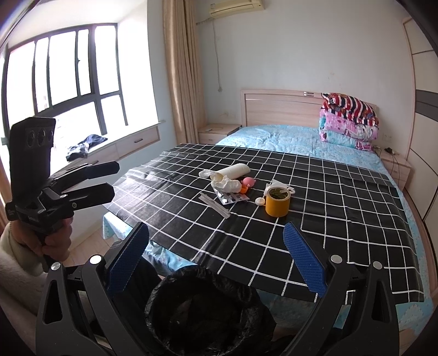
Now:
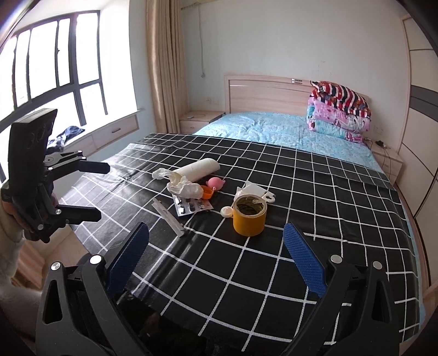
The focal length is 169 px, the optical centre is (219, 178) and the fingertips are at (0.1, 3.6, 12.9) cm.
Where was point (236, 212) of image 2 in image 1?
[269, 198]
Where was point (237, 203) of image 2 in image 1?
[269, 192]
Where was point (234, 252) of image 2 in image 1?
[268, 227]
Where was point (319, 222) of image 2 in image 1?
[329, 209]
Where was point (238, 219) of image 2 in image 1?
[270, 204]
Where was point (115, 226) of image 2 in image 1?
[167, 214]
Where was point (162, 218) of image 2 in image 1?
[210, 206]
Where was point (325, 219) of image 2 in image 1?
[334, 207]
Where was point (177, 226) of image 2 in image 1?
[224, 211]
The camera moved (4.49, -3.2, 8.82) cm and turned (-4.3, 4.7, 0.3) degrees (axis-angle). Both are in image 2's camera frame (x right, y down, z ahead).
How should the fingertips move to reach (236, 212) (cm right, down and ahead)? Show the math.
In image 1: (269, 198)
Lens distortion: small
With the camera's turn undone = (269, 198) rotated by (4.3, -4.7, -0.3) degrees = (254, 185)
Disparity in y = 185 − 212 = -27 px
Pixels from centre = 185 − 178 = 7 px
Depth = (focal length × move down − pixels from centre × move ahead) / disparity = (169 × (-3.2) − 7 × 8.82) / (-27) = (-540.8 − 61.74) / (-27) = -602.54 / (-27) = 22.3 cm
Right of the camera = (x − centre x) × depth / focal length = (236 − 219) × 22.3 / 169 = 2.2 cm
Down from the camera = (y − centre y) × depth / focal length = (212 − 178) × 22.3 / 169 = 4.5 cm
Offset = (right, down, depth) − fingertips = (2.2, 4.5, 22.3) − (0.1, 3.6, 12.9) = (2.1, 0.9, 9.4) cm
Between the fingers? no
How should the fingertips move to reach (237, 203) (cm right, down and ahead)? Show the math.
In image 1: (269, 192)
Lens distortion: small
With the camera's turn undone = (269, 192) rotated by (4.3, -4.7, -0.3) degrees = (254, 179)
Disparity in y = 179 − 203 = -24 px
Pixels from centre = 179 − 178 = 1 px
Depth = (focal length × move down − pixels from centre × move ahead) / disparity = (169 × (-3.2) − 1 × 8.82) / (-24) = (-540.8 − 8.82) / (-24) = -549.62 / (-24) = 22.9 cm
Right of the camera = (x − centre x) × depth / focal length = (237 − 219) × 22.9 / 169 = 2.4 cm
Down from the camera = (y − centre y) × depth / focal length = (203 − 178) × 22.9 / 169 = 3.4 cm
Offset = (right, down, depth) − fingertips = (2.4, 3.4, 22.9) − (0.1, 3.6, 12.9) = (2.3, -0.2, 10.0) cm
Between the fingers? no
